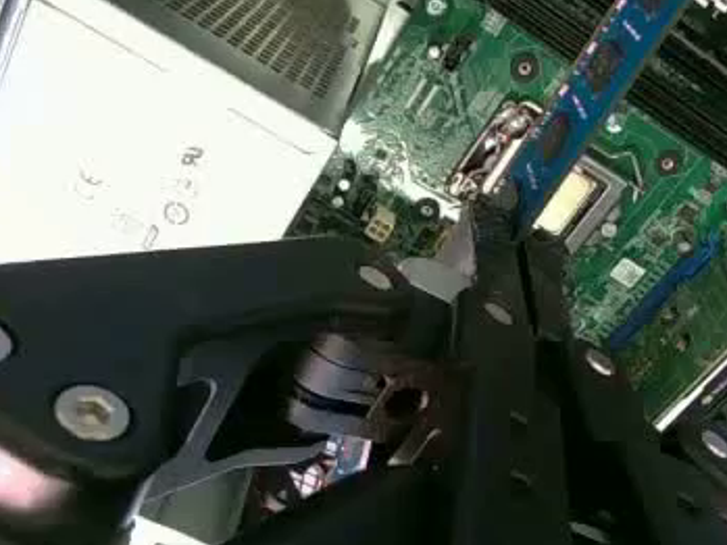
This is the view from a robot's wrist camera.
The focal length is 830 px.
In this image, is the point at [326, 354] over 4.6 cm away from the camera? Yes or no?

yes

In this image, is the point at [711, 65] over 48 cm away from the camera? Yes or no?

no

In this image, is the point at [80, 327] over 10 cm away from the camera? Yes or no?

no

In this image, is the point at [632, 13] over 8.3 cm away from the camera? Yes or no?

yes

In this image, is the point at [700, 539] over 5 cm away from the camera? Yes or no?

yes

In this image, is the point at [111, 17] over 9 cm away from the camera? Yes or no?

yes

